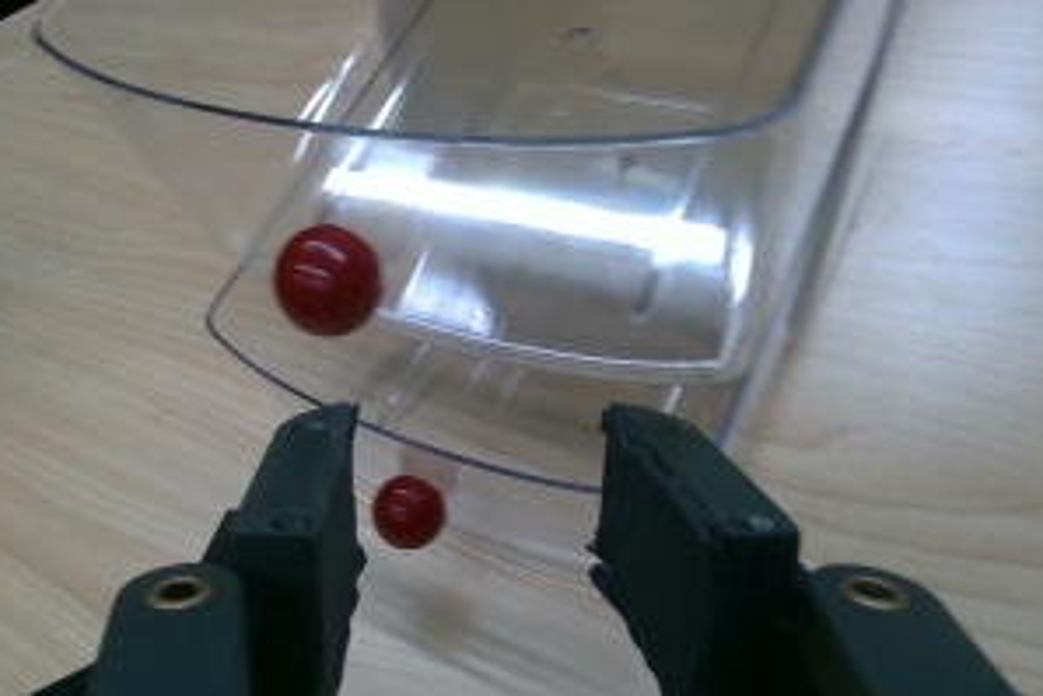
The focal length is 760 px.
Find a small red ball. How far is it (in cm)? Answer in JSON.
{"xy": [407, 501], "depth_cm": 17.0}
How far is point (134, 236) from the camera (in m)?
0.328
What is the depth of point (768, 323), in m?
0.239
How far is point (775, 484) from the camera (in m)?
0.201
